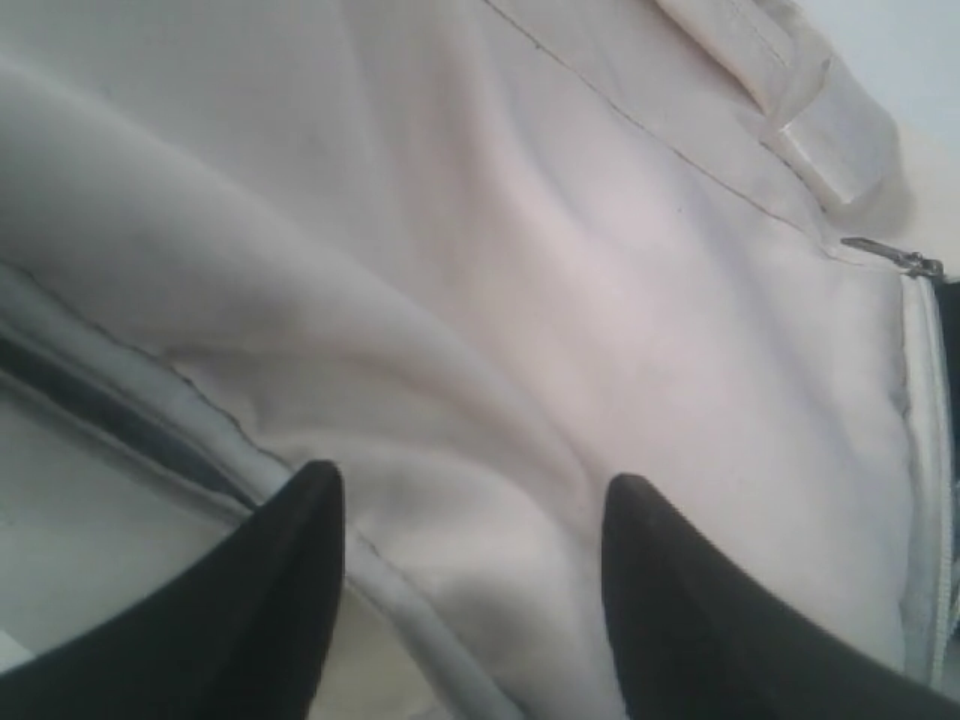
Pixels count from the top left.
How far apart sideways are the gripper tips and the top zip at (918,266), and in what direction? Measure in inches. Roughly is fine. Answer in a sentence.
=> It's 6 in to the right.
